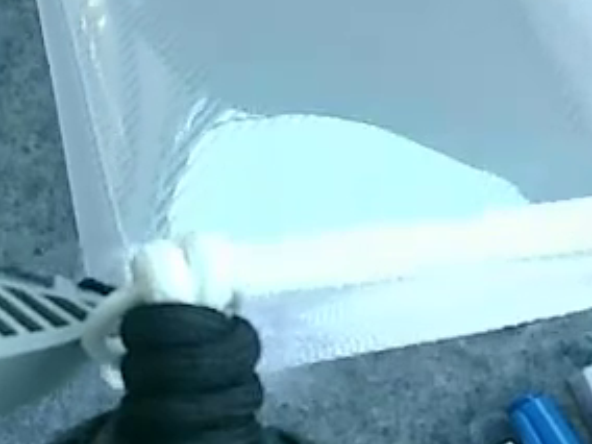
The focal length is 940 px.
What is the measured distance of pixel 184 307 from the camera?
0.117m

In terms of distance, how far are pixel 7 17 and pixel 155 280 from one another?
18.1 centimetres

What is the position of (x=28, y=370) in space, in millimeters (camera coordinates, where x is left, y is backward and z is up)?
(33, -115, -18)

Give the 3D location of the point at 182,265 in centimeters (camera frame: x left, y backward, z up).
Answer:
(1.5, -11.9, -0.6)

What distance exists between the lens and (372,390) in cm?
24.4

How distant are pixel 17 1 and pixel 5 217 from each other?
6.7 centimetres

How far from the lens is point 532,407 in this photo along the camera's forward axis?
23.6 centimetres

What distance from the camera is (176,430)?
0.369 ft

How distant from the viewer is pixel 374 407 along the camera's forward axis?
0.795ft

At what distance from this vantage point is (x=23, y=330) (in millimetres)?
115

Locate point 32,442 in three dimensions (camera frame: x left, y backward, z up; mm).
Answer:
(67, -234, -56)

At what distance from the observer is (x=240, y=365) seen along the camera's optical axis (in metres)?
0.116

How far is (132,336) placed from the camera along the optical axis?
0.116 metres

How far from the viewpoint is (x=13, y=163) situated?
259mm
